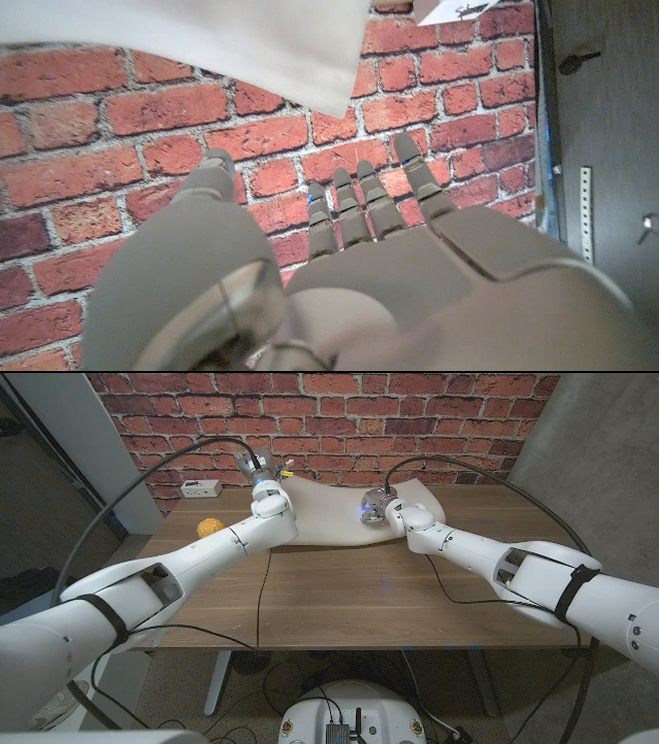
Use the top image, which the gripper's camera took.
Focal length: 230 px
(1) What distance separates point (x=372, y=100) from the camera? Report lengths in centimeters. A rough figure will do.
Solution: approximately 46 centimeters
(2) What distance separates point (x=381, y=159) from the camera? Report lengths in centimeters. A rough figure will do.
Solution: approximately 48 centimeters
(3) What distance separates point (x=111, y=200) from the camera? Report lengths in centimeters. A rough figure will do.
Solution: approximately 37 centimeters
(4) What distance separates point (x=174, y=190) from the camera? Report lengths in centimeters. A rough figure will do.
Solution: approximately 39 centimeters
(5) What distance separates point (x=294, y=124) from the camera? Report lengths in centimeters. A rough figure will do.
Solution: approximately 43 centimeters
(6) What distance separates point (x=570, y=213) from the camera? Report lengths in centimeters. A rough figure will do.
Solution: approximately 136 centimeters
